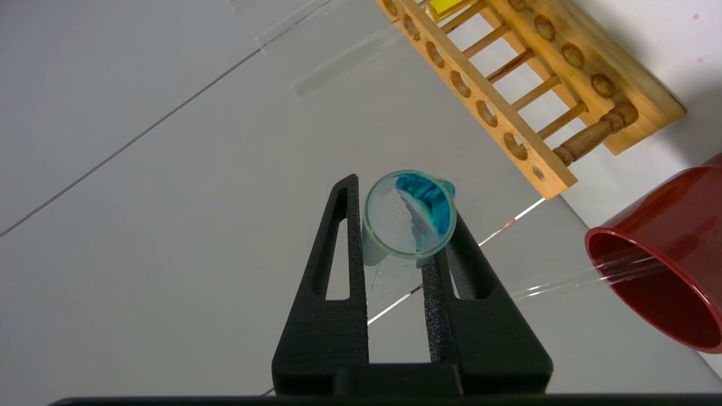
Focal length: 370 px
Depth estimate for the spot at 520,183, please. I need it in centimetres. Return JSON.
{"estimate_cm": 43.3}
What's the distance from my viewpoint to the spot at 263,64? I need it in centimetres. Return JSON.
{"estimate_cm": 52.3}
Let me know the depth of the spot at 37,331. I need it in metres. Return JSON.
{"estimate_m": 0.504}
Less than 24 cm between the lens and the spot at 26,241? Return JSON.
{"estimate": false}
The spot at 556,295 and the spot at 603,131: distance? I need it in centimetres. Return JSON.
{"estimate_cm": 23.7}
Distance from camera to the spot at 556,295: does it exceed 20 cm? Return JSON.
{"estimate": true}
